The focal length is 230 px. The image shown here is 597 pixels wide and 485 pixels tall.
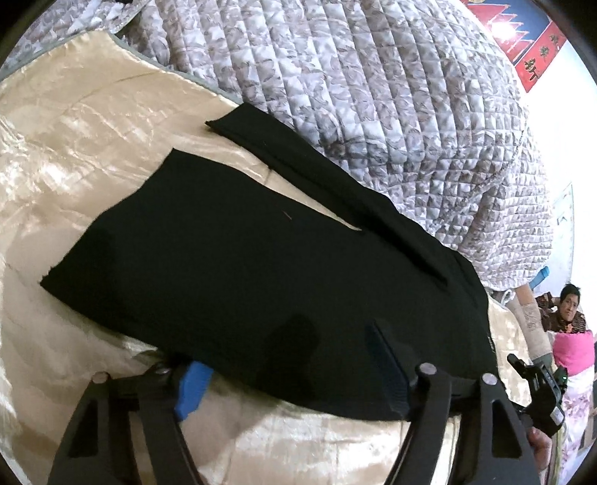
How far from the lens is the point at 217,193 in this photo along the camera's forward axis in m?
0.16

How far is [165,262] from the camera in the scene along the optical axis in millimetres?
106

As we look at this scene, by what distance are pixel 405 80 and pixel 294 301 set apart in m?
0.39

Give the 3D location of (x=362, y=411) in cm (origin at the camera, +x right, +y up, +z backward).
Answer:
(4.0, -10.3, -11.2)

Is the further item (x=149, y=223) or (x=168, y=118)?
(x=168, y=118)

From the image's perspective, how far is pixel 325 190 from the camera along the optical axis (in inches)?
9.65

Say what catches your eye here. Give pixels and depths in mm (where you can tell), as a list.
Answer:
- grey-white quilted blanket (373,92): 310 mm
- person (567,312)
- cream satin bedspread (70,157)

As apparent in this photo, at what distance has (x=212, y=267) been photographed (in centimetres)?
12.2

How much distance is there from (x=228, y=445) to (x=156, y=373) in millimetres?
48

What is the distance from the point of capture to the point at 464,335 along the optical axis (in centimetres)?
23.7

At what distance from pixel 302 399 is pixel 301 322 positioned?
4.6cm

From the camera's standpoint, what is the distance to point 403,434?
11.8cm

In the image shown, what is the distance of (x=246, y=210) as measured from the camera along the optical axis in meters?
0.17

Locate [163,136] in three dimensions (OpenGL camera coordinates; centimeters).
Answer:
(-12.4, 10.0, -17.5)

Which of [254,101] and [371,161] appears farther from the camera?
[371,161]

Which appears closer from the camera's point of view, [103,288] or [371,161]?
[103,288]

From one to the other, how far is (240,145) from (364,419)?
0.26m

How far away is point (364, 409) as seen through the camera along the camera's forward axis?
0.372 ft
